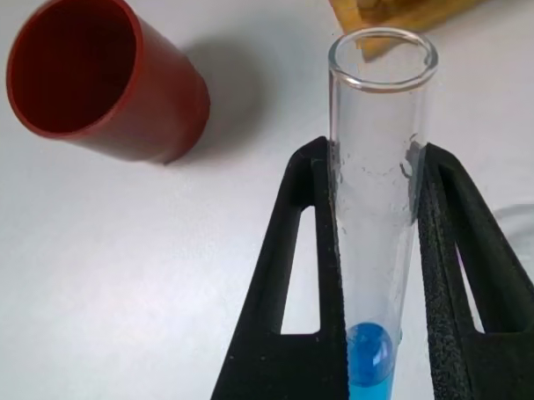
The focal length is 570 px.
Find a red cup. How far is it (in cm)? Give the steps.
Location: (132, 115)
Endpoints: (13, 46), (208, 101)
Apparent span = sqrt((208 - 13)**2 + (101 - 46)**2) = 203 px
True span ~ 11.0 cm
Depth = focal length * true span / apparent span = 570 * 11.0 / 203 = 30.9 cm
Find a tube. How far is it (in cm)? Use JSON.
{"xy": [374, 185], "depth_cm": 11.6}
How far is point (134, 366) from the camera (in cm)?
34.9
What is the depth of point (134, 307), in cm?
35.6
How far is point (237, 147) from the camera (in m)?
0.360
